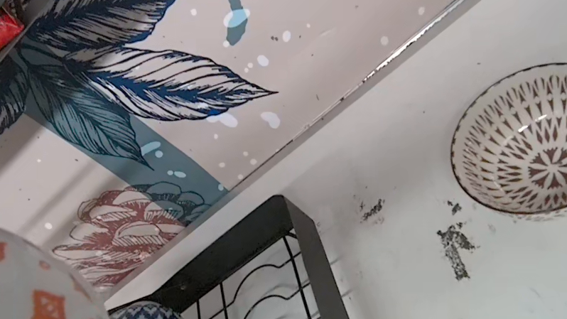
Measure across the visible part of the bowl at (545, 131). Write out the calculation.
Physical size ≈ 10.5 cm
Edges: (543, 65), (543, 215)
Size in pixels = 215 - 65 = 150 px
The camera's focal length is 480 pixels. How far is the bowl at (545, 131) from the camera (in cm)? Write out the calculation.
Depth = focal length · physical size / size in pixels = 480 · 10.5 / 150 = 33.6 cm
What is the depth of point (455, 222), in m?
0.406
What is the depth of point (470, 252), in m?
0.385
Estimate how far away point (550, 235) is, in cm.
35.2
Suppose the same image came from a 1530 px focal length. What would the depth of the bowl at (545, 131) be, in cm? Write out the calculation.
Depth = focal length · physical size / size in pixels = 1530 · 10.5 / 150 = 107.1 cm
